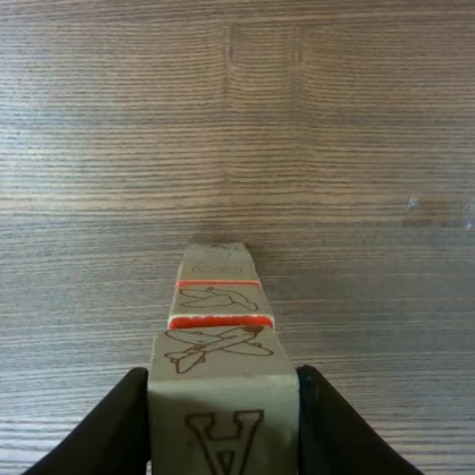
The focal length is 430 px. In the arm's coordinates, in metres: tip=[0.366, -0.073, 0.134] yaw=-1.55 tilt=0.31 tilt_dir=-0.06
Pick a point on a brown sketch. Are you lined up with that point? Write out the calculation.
Brown sketch: at (231, 341)
Going straight down, the gripper lands at: (220, 390)
Error right in the picture ~ 0.002 m
Error up in the picture ~ 0.007 m
Picture right, in the arm's axes = (cos(yaw), sin(yaw)) = (cos(-1.55), sin(-1.55)) = (0.021, -1.000)
Picture up, in the arm's axes = (-sin(yaw), cos(yaw)) = (1.000, 0.021)
Move = error right * picture right + error up * picture up = 0.002 * (0.021, -1.000) + 0.007 * (1.000, 0.021) = (0.007, -0.002) m
Target = tip + move = (0.366, -0.073) + (0.007, -0.002) = (0.373, -0.075) m
Distance to move = sqrt(0.007**2 + (-0.002)**2) = 0.007 m
Lined up (within 0.02 m)? 0.007 < 0.02, so yes
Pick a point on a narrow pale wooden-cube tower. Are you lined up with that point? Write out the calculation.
Narrow pale wooden-cube tower: at (222, 378)
Going straight down, the gripper lands at: (220, 390)
Error right in the picture ~ 0.000 m
Error up in the picture ~ 0.007 m
Picture right, in the arm's axes = (cos(yaw), sin(yaw)) = (cos(-1.55), sin(-1.55)) = (0.021, -1.000)
Picture up, in the arm's axes = (-sin(yaw), cos(yaw)) = (1.000, 0.021)
Move = error right * picture right + error up * picture up = 0.000 * (0.021, -1.000) + 0.007 * (1.000, 0.021) = (0.007, 0.000) m
Target = tip + move = (0.366, -0.073) + (0.007, 0.000) = (0.373, -0.073) m
Distance to move = sqrt(0.007**2 + 0.000**2) = 0.007 m
Lined up (within 0.02 m)? 0.007 < 0.02, so yes
